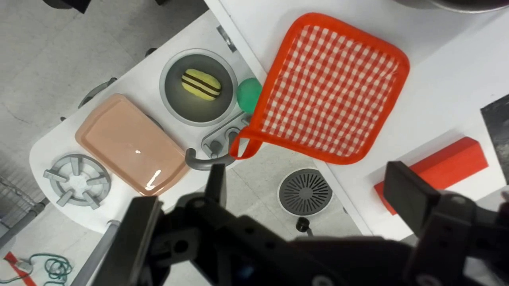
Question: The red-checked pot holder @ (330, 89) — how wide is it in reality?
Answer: 0.104 meters

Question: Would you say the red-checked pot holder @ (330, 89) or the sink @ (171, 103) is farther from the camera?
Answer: the sink

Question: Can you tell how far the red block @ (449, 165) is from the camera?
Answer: 0.250 meters

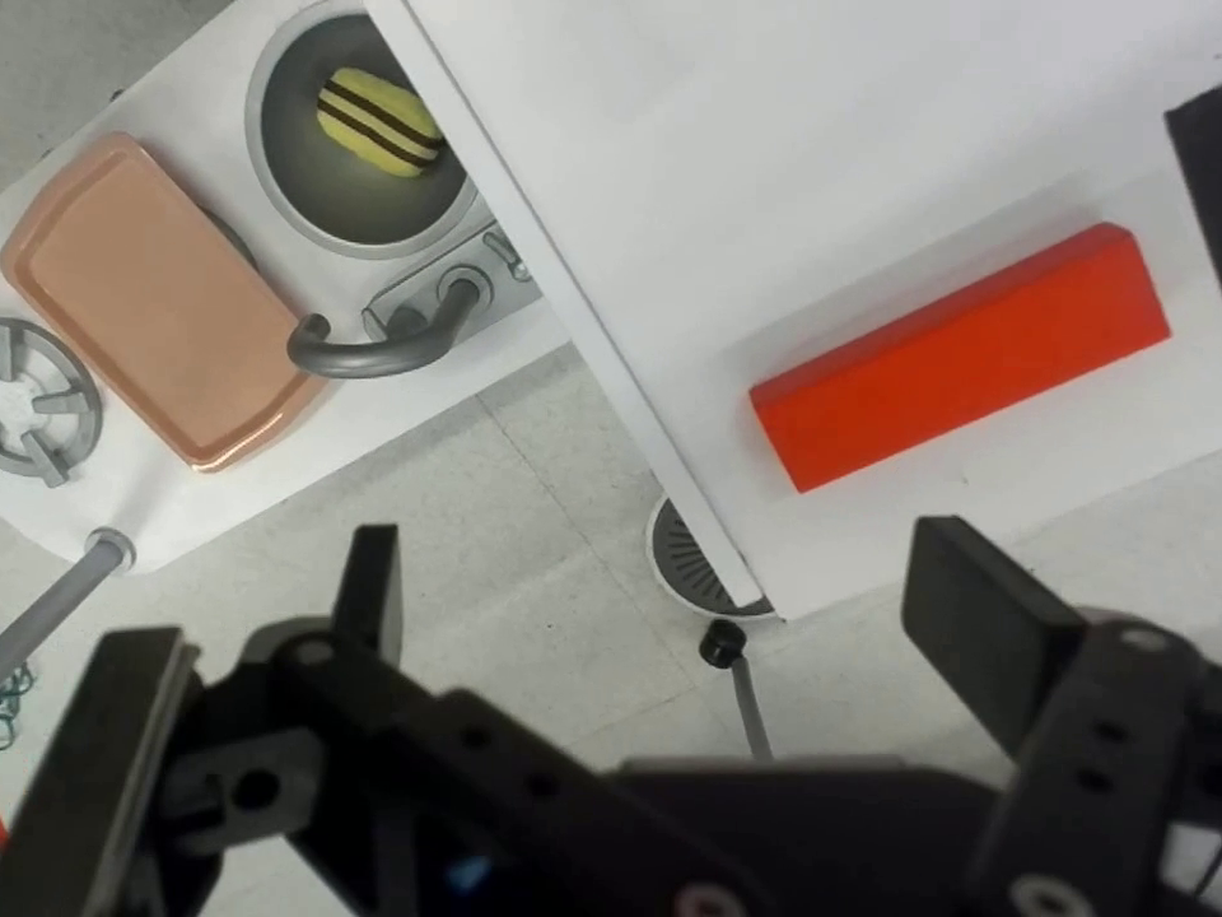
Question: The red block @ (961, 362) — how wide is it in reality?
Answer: 0.031 meters

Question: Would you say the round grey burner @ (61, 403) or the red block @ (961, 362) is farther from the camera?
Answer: the round grey burner

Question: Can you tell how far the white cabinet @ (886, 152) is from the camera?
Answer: 0.224 meters

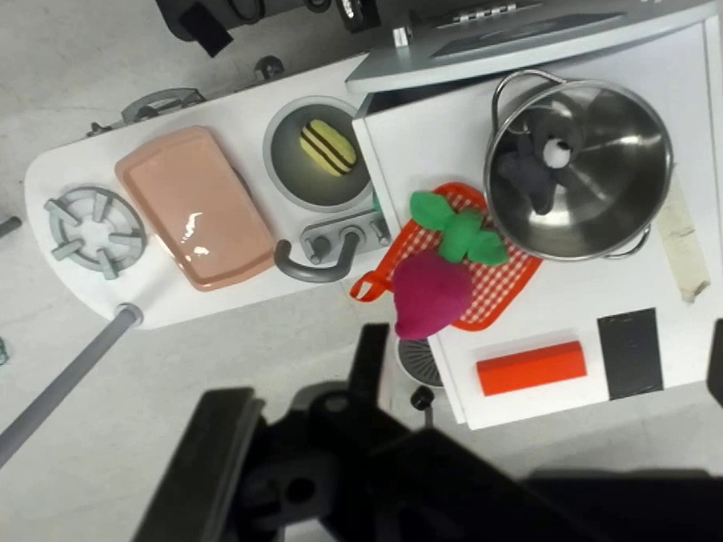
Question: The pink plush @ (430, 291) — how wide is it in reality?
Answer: 0.059 meters

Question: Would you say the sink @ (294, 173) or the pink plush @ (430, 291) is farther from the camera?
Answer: the sink

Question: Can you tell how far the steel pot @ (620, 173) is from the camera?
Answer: 0.401 meters

